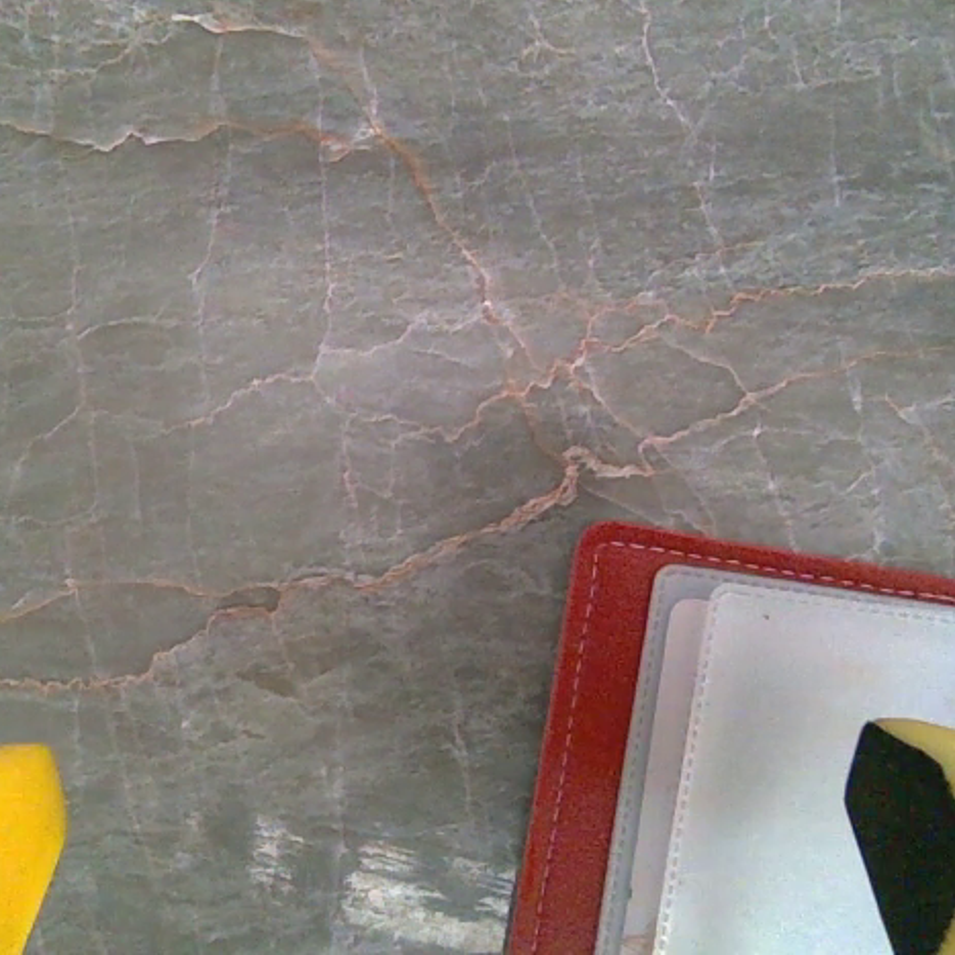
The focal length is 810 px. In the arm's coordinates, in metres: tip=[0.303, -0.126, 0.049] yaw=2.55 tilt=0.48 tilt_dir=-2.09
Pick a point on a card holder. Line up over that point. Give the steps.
Card holder: at (585, 751)
Spot straight below the gripper: (464, 683)
Error right in the image ≈ 0.020 m
Error up in the image ≈ -0.010 m
Image right, in the arm's axes = (cos(yaw), sin(yaw)) = (cos(2.55), sin(2.55)) = (-0.830, 0.558)
Image up, in the arm's axes = (-sin(yaw), cos(yaw)) = (-0.558, -0.830)
Move = error right × image right + error up × image up = 0.020 × (-0.830, 0.558) + (-0.010) × (-0.558, -0.830) = (-0.011, 0.019) m
New position = tip + move = (0.303, -0.126) + (-0.011, 0.019) = (0.292, -0.107) m
Distance to move = √((-0.011)² + 0.019²) = 0.022 m
Already lined up (within 0.02 m)? 0.022 ≥ 0.02, so no
